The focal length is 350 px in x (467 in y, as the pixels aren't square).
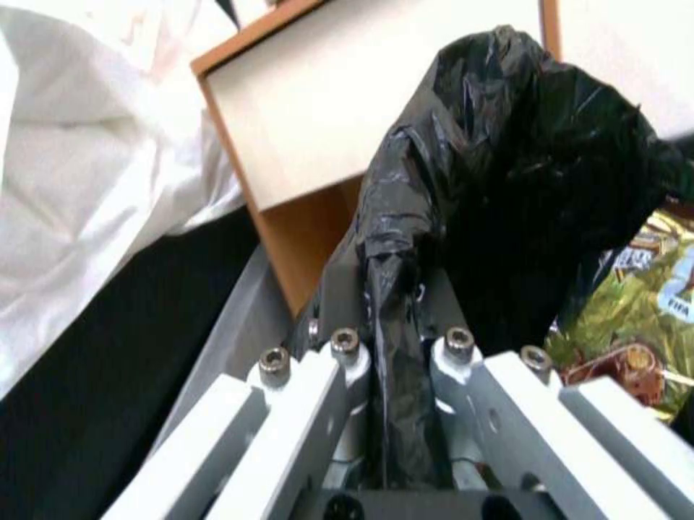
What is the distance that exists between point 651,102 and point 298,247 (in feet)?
2.120

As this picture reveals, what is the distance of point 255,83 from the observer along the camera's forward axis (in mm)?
419

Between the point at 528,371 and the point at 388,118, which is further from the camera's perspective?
the point at 388,118

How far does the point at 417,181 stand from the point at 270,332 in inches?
18.55

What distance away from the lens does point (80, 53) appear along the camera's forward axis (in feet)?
0.871

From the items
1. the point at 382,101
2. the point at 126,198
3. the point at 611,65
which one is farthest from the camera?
the point at 611,65

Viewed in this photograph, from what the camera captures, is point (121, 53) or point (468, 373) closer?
point (468, 373)

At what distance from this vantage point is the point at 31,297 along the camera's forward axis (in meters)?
0.275

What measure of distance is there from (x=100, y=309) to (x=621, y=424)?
0.425m

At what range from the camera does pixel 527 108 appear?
6.04 inches

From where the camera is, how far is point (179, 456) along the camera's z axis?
0.066 m

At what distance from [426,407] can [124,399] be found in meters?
0.391

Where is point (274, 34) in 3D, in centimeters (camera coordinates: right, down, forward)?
(-8.0, -18.6, 38.7)

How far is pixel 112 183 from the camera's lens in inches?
12.66

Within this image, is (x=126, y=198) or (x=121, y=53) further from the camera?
(x=126, y=198)

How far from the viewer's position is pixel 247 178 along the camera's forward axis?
0.478m

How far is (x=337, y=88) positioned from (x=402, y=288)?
0.329 metres

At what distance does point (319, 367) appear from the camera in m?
0.085

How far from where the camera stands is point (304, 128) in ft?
1.402

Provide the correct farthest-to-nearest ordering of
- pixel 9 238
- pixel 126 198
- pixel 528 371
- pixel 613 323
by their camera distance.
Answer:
1. pixel 126 198
2. pixel 9 238
3. pixel 613 323
4. pixel 528 371

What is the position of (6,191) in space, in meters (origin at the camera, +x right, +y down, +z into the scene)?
(-0.259, -0.038, 0.265)

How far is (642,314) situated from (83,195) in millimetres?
418

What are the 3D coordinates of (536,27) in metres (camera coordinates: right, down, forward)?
(0.181, -0.165, 0.331)
